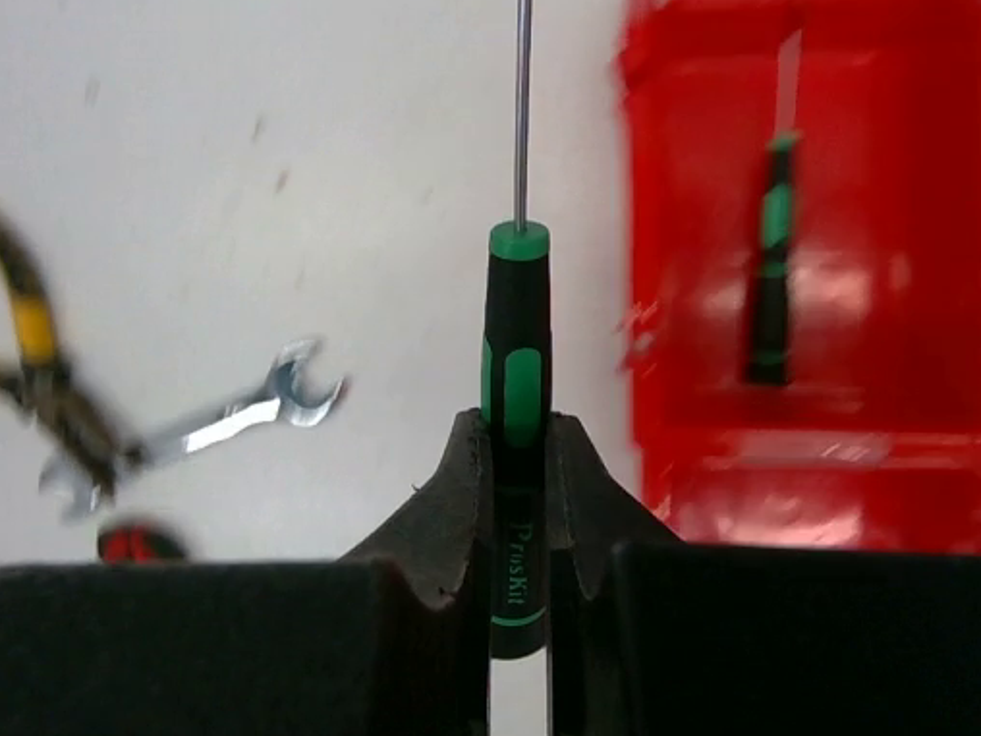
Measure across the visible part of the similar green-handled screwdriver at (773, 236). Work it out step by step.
True span ~ 13.7 cm
Endpoints: (764, 385), (786, 42)
Apparent span = sqrt((786 - 764)**2 + (385 - 42)**2) = 344 px
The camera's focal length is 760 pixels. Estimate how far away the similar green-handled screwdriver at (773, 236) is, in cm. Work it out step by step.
Distance from the camera = focal length * true span / apparent span = 760 * 13.7 / 344 = 30.3 cm
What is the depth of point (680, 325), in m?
0.32
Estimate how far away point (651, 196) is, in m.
0.25
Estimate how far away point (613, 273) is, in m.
0.33
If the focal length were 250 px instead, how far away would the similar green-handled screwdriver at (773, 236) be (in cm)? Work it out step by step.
Distance from the camera = focal length * true span / apparent span = 250 * 13.7 / 344 = 10.0 cm
